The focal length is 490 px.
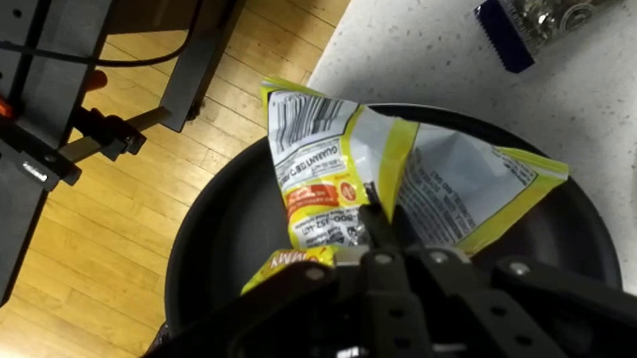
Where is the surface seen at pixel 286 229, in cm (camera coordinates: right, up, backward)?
(-2.4, -3.7, -35.2)

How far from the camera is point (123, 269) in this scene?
1372mm

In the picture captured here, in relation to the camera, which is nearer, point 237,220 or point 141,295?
point 237,220

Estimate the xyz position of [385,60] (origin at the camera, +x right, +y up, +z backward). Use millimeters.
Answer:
(43, 76, -317)

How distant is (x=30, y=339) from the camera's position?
1471 mm

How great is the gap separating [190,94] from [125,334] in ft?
2.576

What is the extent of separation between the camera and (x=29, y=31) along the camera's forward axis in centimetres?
35.5

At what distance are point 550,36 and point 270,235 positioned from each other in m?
0.218

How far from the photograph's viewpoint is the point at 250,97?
1.199 metres

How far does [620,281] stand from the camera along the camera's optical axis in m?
0.292

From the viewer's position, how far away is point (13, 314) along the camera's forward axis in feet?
4.741

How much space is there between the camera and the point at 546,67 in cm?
31.4

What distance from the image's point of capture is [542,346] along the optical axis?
8.7 cm

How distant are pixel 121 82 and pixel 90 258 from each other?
0.522 m

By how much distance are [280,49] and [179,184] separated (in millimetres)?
441

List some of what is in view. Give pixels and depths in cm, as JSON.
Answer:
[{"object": "floor", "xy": [94, 258], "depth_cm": 136.6}]

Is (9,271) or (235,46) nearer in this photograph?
(9,271)

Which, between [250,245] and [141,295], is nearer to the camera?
[250,245]
